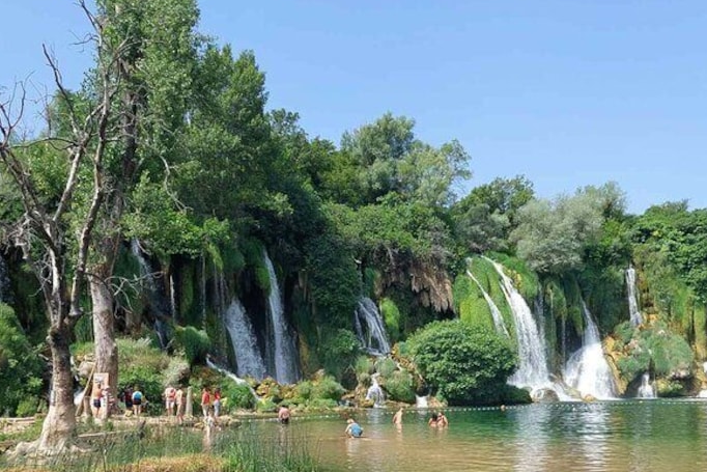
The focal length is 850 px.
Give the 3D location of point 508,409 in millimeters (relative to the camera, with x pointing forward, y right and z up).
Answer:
(40109, 7377, -8241)

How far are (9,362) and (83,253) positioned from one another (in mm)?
10605

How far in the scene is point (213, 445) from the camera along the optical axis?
20.5 meters

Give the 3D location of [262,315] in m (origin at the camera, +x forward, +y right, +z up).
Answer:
(43.85, -4.69, -4.13)

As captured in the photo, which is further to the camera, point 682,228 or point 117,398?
point 682,228

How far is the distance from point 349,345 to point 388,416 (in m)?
8.56

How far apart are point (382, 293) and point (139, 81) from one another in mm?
24151

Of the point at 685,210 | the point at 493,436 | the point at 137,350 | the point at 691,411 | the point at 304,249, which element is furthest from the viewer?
the point at 685,210

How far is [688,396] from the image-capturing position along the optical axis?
50.1 m

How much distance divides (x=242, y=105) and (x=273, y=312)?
1125 centimetres

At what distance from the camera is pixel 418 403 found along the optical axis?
138 feet

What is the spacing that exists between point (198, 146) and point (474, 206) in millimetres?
26391

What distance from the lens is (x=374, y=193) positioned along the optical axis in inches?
2457

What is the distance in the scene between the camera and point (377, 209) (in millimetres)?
53100

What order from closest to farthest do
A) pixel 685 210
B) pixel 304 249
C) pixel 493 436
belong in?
pixel 493 436 < pixel 304 249 < pixel 685 210

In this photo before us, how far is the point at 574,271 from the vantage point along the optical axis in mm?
56394

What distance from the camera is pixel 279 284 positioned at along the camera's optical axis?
151 ft

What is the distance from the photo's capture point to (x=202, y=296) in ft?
130

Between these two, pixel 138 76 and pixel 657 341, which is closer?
pixel 138 76

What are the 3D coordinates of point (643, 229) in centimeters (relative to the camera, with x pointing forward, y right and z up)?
(6037, 2085, 45)

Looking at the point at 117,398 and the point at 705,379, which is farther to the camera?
the point at 705,379

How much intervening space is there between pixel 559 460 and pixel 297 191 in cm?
3111

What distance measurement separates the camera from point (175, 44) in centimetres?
2973
